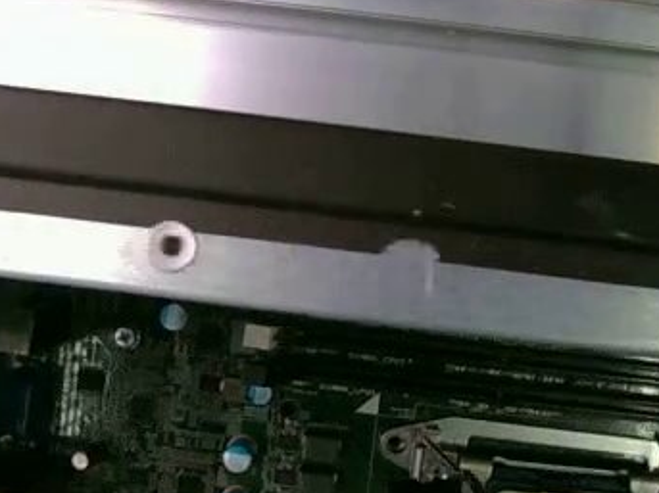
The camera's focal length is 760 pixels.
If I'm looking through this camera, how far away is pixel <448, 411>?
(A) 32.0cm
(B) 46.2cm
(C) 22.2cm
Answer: (C) 22.2cm
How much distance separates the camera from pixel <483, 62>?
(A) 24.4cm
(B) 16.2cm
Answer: (A) 24.4cm
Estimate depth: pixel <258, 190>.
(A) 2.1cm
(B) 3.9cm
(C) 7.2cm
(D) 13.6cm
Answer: (C) 7.2cm
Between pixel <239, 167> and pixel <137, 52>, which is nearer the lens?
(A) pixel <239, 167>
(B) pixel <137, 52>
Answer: (A) pixel <239, 167>
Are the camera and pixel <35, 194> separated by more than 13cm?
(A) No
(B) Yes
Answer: (A) No
